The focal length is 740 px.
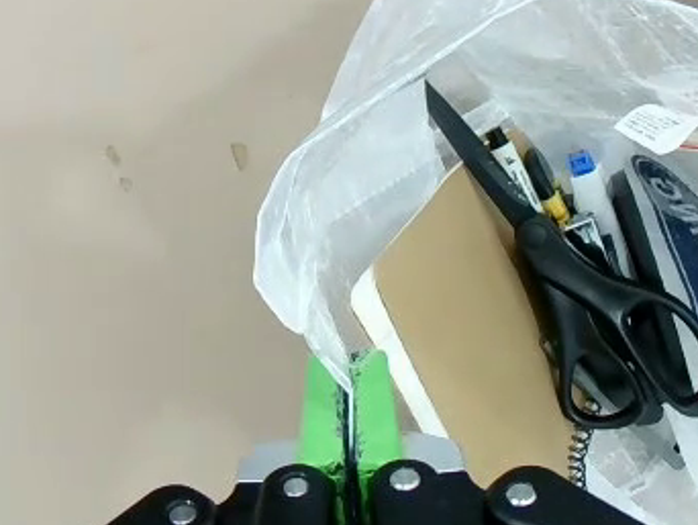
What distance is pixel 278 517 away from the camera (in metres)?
0.10

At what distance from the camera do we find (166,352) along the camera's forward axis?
34.1 centimetres

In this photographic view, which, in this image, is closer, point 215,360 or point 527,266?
point 527,266

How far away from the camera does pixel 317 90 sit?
341 mm

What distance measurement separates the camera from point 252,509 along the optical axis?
0.11m

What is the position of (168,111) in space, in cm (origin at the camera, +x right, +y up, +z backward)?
(-8.4, 6.9, -33.1)

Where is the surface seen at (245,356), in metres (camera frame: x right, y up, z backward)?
(-0.049, -0.045, -0.347)

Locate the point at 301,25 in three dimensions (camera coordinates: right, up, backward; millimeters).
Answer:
(-23, 111, -337)

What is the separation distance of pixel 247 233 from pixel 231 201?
0.02 metres

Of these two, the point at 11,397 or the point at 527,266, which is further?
the point at 11,397

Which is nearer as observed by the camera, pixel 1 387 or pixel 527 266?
pixel 527 266

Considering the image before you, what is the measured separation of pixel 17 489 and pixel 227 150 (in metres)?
0.20

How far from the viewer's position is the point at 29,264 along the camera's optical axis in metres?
0.33

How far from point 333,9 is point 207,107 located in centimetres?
7.6

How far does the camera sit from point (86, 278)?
1.089ft

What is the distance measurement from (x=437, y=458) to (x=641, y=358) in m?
0.17

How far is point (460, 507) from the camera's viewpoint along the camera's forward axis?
104mm

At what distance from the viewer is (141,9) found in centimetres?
32.4

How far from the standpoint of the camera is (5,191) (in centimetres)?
32.2

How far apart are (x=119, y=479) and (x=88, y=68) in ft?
0.65

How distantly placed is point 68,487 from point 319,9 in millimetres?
263
